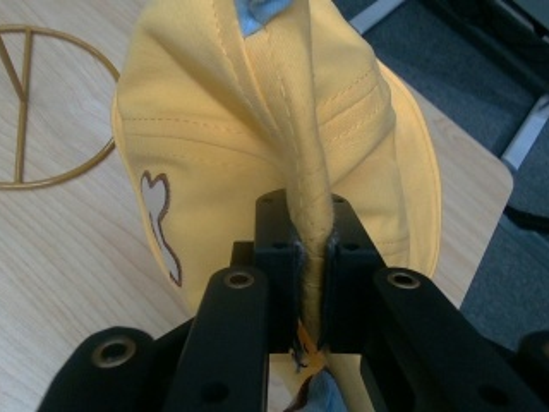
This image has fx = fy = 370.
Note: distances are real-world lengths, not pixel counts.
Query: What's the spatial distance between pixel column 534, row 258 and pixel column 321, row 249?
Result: 1.420 m
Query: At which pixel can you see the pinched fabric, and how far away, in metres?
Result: column 309, row 249, 0.088 m
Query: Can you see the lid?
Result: no
